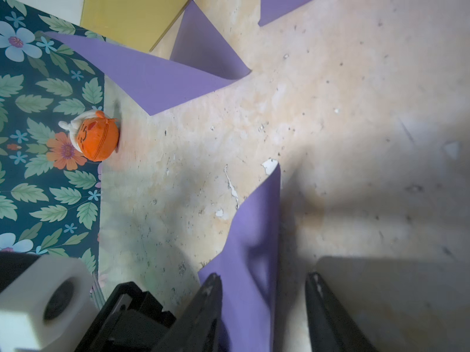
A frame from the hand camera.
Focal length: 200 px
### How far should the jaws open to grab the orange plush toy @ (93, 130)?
99 millimeters.

